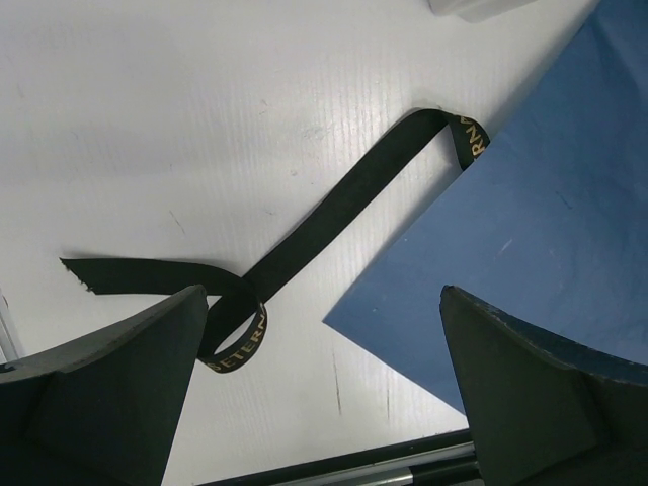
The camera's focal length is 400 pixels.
Which of these is closer to the viewer: pixel (374, 403) or pixel (44, 187)?
A: pixel (44, 187)
B: pixel (374, 403)
-> A
How far does the camera sit from pixel (351, 165)?
A: 470 millimetres
B: 255 millimetres
-> B
Which is closer: pixel (521, 140), pixel (253, 55)?
A: pixel (253, 55)
B: pixel (521, 140)
-> A
What's the distance from my viewpoint to pixel (48, 176)?
A: 229 millimetres
B: 149 millimetres
-> A
Let me check the distance from pixel (25, 78) to pixel (374, 403).
A: 314 millimetres
B: 537 millimetres
-> A
How much is the distance from pixel (44, 187) to pixel (48, 176)?
-> 7 millimetres
What distance separates pixel (25, 78) from the camera?
A: 461 millimetres
B: 212 millimetres
-> B
